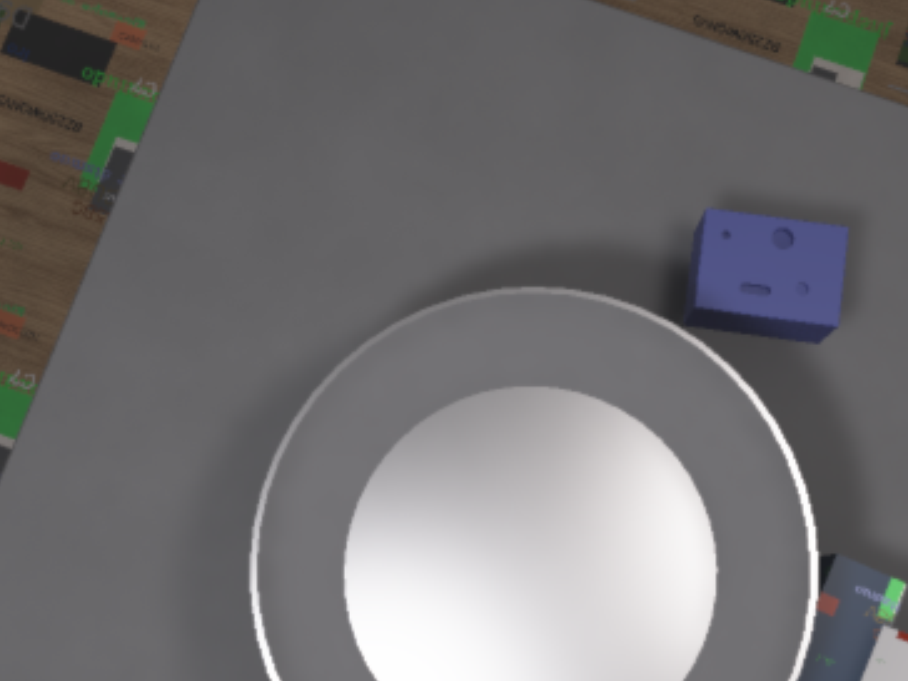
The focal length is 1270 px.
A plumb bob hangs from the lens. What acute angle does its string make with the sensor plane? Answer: 78 degrees
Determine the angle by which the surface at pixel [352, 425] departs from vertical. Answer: 18 degrees
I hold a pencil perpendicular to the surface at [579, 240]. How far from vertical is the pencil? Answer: 0 degrees
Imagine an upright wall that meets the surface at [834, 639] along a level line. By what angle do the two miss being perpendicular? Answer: 0 degrees
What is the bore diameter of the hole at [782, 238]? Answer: 1.2 cm
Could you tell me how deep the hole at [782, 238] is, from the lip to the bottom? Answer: 0.6 cm
